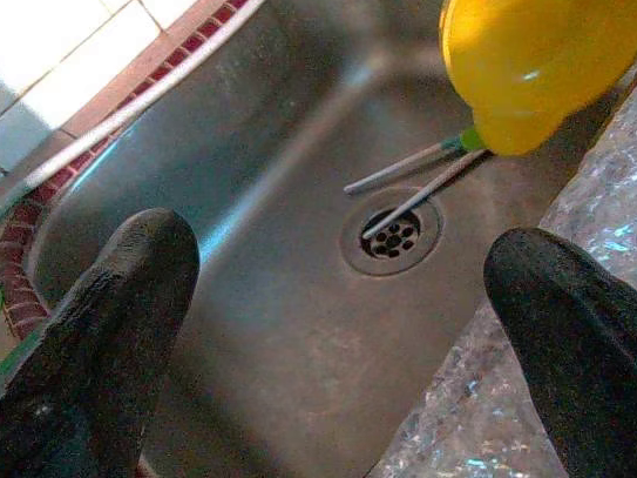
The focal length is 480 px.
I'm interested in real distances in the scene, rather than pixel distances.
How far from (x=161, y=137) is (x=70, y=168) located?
0.071 meters

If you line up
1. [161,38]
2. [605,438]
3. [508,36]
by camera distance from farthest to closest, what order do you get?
1. [161,38]
2. [508,36]
3. [605,438]

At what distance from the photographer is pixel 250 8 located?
1.267 ft

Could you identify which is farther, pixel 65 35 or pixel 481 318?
pixel 65 35

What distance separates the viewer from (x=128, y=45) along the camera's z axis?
1.384 feet

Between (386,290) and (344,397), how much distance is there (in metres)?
0.083

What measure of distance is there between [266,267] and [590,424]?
13.76 inches

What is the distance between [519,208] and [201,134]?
26.0 centimetres

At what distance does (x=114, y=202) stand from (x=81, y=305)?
0.326 m

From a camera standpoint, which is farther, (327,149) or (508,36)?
(327,149)

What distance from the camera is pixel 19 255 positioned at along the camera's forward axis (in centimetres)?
30.8

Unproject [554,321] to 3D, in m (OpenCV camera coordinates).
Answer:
(0.039, 0.014, 0.079)

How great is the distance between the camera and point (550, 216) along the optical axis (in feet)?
0.405

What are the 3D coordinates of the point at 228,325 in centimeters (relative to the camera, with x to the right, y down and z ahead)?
(-7.3, 7.0, 38.4)

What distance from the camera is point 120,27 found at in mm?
413

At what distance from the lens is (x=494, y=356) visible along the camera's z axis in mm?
110

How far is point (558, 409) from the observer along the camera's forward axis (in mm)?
78

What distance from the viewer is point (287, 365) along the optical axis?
1.129 feet

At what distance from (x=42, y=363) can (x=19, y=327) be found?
225mm

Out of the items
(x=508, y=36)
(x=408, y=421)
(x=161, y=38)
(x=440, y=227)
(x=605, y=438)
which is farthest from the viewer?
(x=161, y=38)

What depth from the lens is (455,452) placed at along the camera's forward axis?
103mm

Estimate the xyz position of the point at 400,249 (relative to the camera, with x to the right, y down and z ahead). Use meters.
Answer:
(0.064, 0.008, 0.370)
